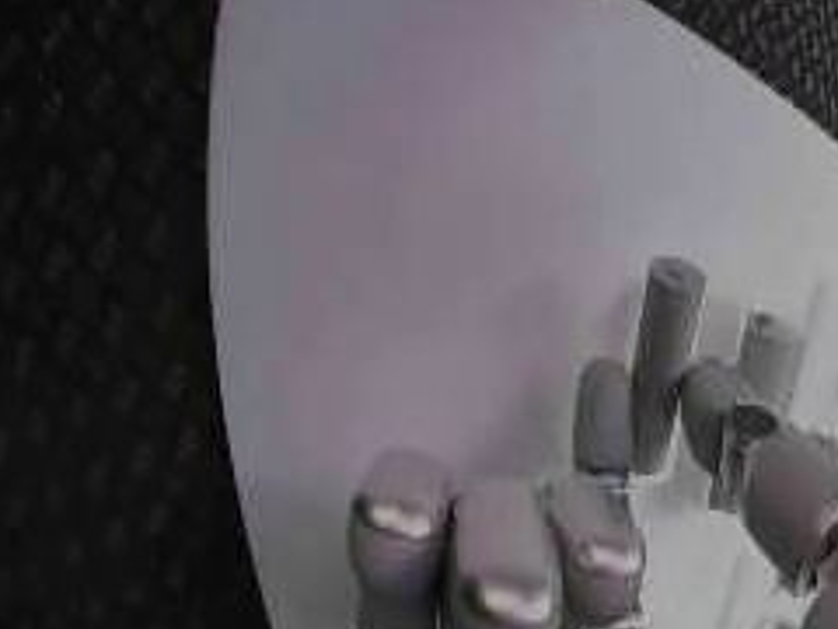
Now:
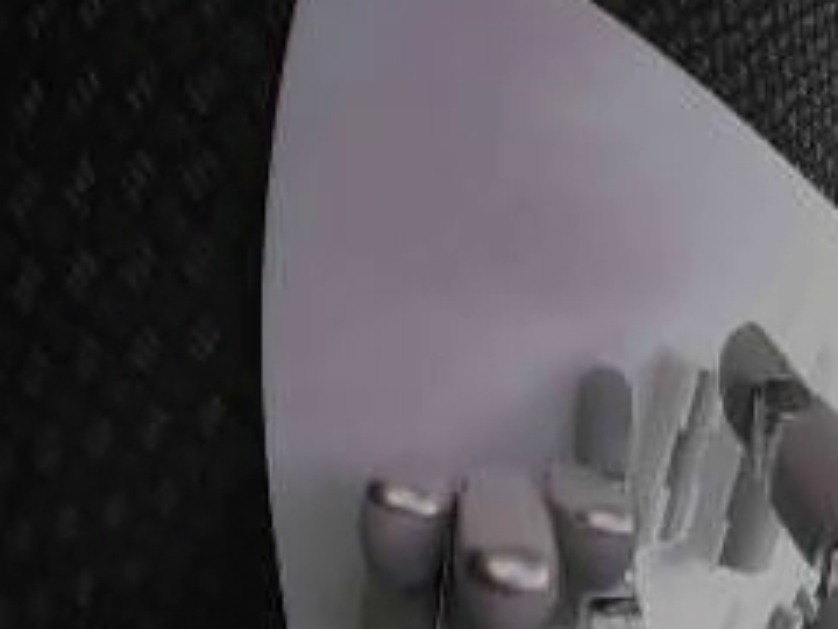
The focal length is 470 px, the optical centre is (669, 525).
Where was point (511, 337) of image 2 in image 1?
[494, 293]
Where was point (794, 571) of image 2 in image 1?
hidden
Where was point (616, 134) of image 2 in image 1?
[589, 82]
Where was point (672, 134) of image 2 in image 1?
[649, 77]
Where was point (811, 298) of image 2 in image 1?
[814, 237]
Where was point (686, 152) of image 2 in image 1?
[665, 93]
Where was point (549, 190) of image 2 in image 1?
[523, 144]
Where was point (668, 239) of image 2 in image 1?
[653, 183]
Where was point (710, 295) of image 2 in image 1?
[702, 237]
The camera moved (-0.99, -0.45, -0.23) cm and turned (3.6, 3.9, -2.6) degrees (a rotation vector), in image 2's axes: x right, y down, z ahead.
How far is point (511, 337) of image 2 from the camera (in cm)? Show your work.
In image 1: (494, 293)
Lens distortion: too large to triangulate
Estimated depth ≈ 10.9 cm
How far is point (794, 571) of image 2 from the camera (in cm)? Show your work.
In image 1: hidden, so can't triangulate
Estimated depth ≈ 32.2 cm
